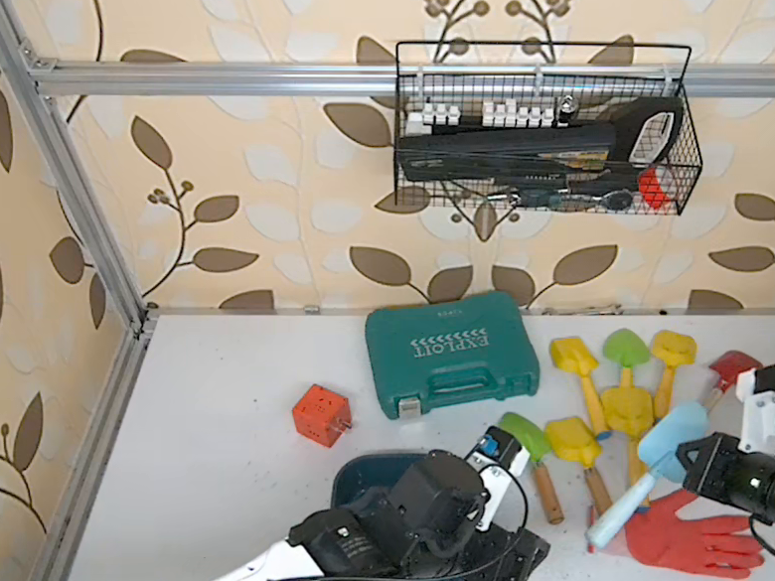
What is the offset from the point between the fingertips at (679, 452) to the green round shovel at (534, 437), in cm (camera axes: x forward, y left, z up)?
23.2, 13.2, 0.0
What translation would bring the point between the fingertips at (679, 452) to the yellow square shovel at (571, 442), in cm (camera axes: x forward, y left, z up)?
20.7, 8.2, -0.5
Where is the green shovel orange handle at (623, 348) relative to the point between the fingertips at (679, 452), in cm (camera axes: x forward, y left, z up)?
35.3, -2.7, 13.5
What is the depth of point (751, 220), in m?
1.131
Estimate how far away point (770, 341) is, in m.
1.189
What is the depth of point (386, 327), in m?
1.155
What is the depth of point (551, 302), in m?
1.254
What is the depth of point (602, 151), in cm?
83.6
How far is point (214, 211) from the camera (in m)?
1.110
